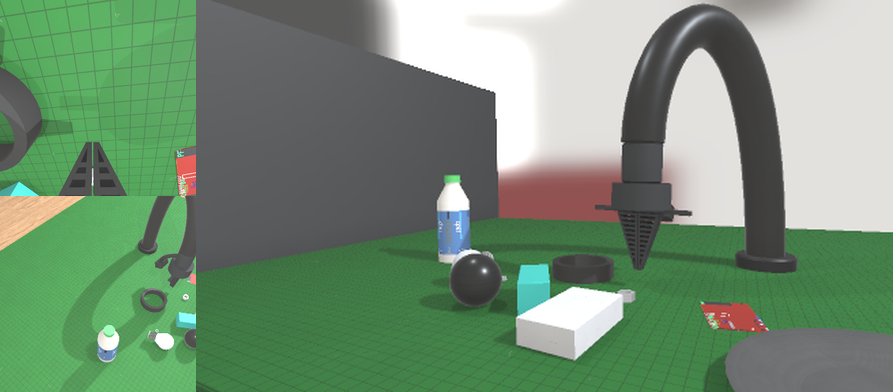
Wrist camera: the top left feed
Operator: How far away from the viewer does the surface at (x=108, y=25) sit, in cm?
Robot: 7.2 centimetres
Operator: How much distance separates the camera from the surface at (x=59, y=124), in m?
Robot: 0.102 metres
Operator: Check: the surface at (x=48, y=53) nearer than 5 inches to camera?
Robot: Yes
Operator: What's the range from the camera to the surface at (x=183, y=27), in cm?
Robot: 7.4 centimetres
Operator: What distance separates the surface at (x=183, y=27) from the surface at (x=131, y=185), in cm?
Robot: 17.0 centimetres
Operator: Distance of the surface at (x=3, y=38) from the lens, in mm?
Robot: 74 millimetres
